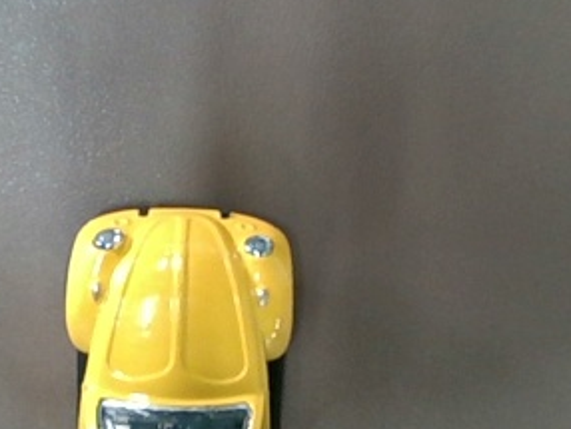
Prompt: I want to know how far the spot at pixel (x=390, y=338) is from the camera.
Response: 7.3 inches

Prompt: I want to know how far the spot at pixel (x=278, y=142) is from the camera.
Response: 6.7 inches

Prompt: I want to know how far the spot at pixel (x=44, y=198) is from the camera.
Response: 6.6 inches

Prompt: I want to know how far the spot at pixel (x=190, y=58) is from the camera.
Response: 6.5 inches

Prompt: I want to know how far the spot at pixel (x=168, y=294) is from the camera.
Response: 5.7 inches

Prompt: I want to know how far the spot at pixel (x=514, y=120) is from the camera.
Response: 6.9 inches

